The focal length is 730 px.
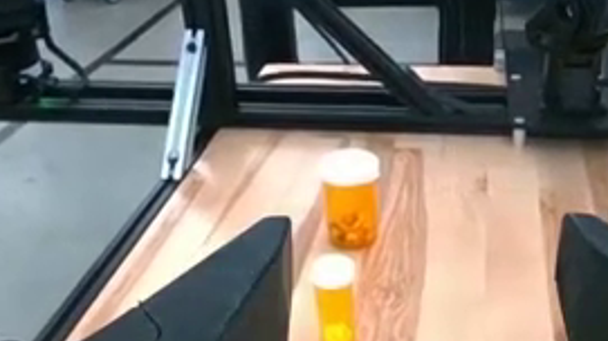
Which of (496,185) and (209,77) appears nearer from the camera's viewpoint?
(496,185)

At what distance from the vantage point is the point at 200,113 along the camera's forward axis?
752mm

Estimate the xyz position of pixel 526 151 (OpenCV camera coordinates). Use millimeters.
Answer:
(210, -18, 674)

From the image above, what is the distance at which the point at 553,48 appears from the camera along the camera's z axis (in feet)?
2.184

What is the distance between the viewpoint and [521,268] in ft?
1.722

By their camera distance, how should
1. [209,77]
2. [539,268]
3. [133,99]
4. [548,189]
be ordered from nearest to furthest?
[539,268] < [548,189] < [209,77] < [133,99]

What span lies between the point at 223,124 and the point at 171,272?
246 millimetres

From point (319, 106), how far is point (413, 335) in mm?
350

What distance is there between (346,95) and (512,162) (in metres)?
0.203

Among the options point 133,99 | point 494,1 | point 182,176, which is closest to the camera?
point 182,176

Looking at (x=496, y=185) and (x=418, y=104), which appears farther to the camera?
(x=418, y=104)

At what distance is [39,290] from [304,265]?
155.3 cm

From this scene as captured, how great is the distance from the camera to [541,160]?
0.659 metres

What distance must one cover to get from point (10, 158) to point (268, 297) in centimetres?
272.0

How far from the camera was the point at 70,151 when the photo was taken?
2.621m

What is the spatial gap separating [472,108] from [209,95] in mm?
267

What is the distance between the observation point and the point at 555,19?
0.650 meters

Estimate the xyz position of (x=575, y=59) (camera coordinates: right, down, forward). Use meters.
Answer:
(0.256, -0.104, 0.663)

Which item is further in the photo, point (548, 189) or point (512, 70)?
point (512, 70)

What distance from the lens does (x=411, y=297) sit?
0.509 meters

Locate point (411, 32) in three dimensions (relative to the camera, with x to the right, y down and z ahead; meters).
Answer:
(0.173, -0.220, 1.138)

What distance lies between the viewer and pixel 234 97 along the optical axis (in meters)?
0.766

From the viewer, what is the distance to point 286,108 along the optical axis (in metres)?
0.768
